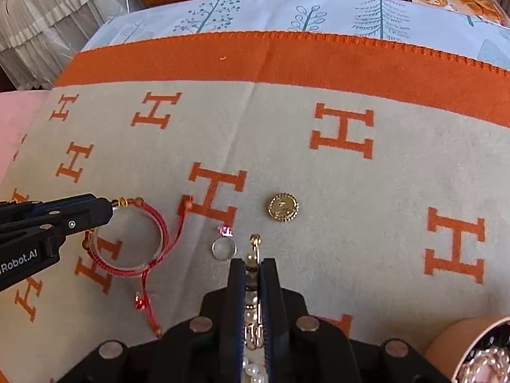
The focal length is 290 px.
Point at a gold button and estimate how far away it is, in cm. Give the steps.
Pixel: (283, 207)
Edge pixels: (267, 207), (298, 207)
Span in the image = 298 - 267 = 31 px
Actual span ≈ 2.0 cm
Distance = focal length × actual span / span in the image = 290 × 2.0 / 31 = 18.7 cm
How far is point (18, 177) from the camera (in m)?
0.292
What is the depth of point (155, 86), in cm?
28.0
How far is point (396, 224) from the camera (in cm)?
16.8
